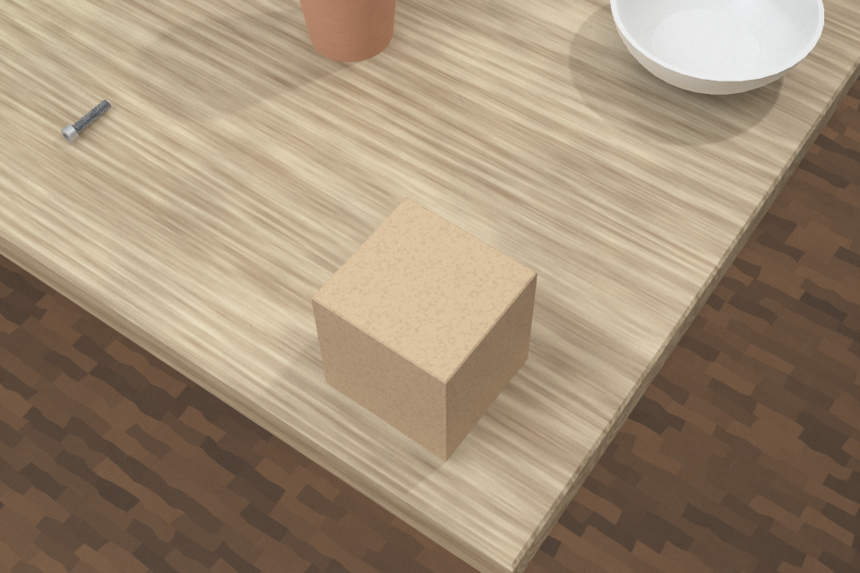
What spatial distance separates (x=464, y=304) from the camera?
0.503 m

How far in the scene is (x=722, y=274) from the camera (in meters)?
0.628

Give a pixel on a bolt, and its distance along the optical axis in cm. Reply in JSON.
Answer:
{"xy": [84, 121], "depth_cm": 65.6}

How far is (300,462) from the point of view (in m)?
1.325

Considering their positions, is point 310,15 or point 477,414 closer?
point 477,414

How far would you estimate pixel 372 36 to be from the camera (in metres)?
0.673

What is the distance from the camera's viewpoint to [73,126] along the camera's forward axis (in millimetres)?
653

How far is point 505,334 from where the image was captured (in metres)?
0.519

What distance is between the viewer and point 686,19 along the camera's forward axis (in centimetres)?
69.8

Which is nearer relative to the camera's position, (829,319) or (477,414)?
(477,414)

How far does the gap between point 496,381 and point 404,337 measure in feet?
0.237

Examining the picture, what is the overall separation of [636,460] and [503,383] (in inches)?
31.48

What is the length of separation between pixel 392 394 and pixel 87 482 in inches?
34.90

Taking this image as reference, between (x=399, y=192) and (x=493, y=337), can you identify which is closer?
(x=493, y=337)

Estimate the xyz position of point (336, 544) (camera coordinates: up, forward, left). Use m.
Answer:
(-0.280, 1.270, 0.101)

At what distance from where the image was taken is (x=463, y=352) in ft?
1.607

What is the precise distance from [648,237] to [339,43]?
21.0 centimetres

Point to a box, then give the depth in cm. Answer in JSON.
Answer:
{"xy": [425, 326], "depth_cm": 49.7}

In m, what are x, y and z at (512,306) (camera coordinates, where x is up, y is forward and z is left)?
(-0.009, 0.507, -0.036)
